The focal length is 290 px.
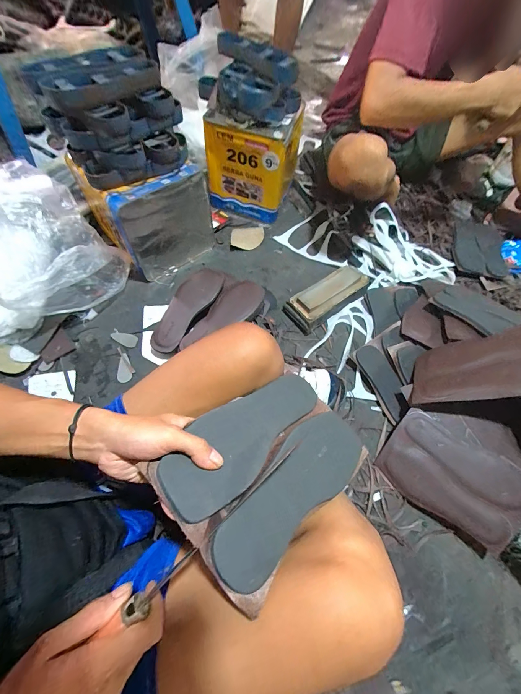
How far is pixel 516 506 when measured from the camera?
506 mm

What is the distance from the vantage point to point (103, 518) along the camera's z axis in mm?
346

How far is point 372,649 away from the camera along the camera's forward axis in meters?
0.23

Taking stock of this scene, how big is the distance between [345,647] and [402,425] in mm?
443

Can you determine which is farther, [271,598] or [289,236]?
[289,236]

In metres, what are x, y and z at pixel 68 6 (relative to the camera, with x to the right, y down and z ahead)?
(-1.007, -1.784, 1.495)

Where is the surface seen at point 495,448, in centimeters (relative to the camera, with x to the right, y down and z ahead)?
(44.7, 19.4, 54.3)

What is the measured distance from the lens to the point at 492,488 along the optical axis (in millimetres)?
513

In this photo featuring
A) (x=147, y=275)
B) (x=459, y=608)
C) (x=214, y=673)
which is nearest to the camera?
(x=214, y=673)

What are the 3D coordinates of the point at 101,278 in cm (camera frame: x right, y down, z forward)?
(-42.6, -18.6, 76.7)

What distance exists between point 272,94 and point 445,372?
2.557 feet

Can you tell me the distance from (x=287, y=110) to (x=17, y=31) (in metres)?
1.39

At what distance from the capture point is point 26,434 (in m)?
0.28

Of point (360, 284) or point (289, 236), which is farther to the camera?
point (289, 236)

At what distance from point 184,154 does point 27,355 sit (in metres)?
0.60

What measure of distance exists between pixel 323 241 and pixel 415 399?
55.3 cm

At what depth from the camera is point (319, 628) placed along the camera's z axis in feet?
0.75

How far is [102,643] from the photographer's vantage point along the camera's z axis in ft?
0.73

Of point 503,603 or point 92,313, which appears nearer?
point 503,603

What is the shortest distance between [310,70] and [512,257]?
1.30m

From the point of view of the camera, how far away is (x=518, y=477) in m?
0.52

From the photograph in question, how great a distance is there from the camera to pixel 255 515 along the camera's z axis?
28.4cm

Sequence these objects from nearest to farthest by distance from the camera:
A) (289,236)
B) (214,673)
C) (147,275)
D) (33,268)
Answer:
(214,673)
(33,268)
(147,275)
(289,236)
